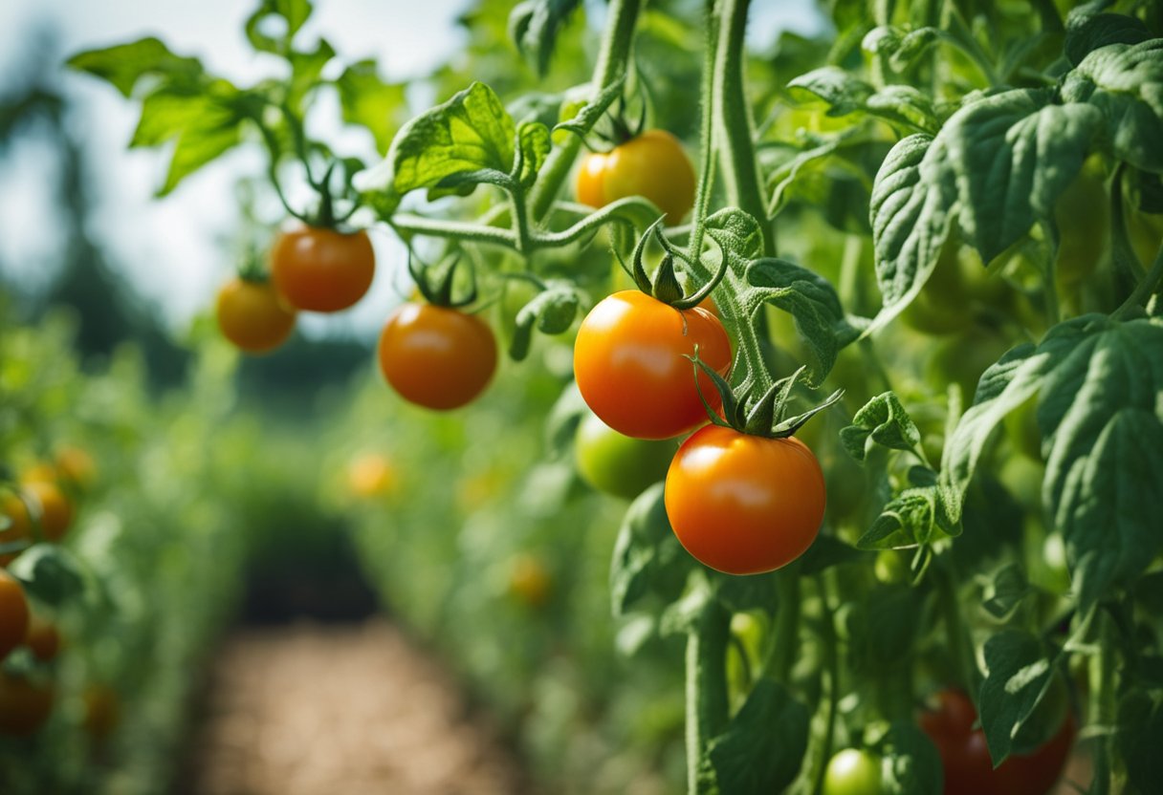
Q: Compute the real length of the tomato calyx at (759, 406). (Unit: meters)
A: approx. 0.04 meters
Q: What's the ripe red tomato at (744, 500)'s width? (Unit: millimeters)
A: approx. 47 millimeters
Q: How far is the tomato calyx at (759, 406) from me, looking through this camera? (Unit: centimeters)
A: approx. 37 centimeters
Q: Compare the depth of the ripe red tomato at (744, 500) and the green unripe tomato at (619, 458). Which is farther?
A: the green unripe tomato
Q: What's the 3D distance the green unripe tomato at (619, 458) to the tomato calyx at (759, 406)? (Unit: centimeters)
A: approx. 12 centimeters
